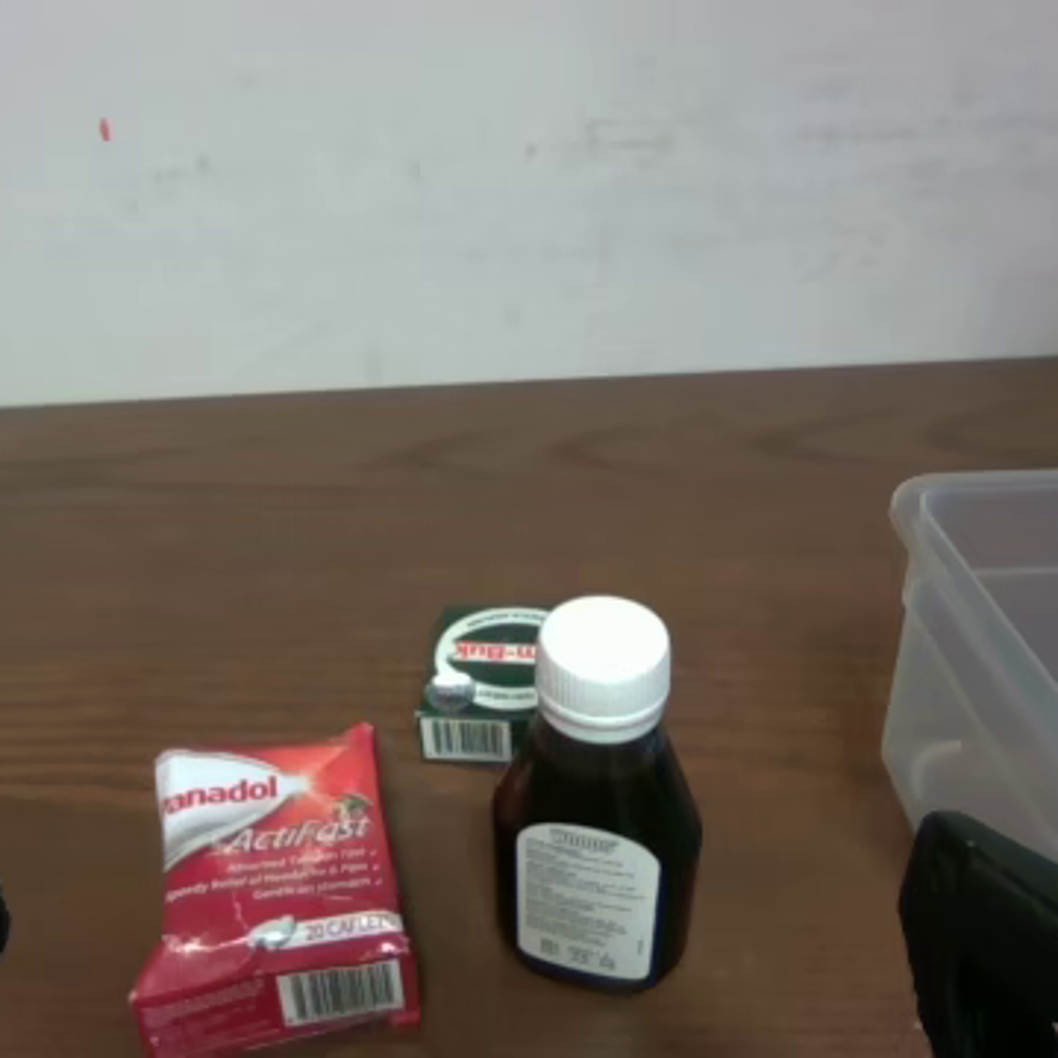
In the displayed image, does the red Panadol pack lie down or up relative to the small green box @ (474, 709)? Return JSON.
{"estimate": "down"}

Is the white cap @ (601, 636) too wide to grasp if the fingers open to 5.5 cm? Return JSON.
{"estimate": false}

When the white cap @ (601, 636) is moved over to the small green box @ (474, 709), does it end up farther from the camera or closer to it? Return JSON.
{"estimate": "farther"}

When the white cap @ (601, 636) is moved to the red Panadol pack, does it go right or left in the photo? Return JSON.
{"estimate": "left"}

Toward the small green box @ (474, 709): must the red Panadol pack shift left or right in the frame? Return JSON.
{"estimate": "right"}

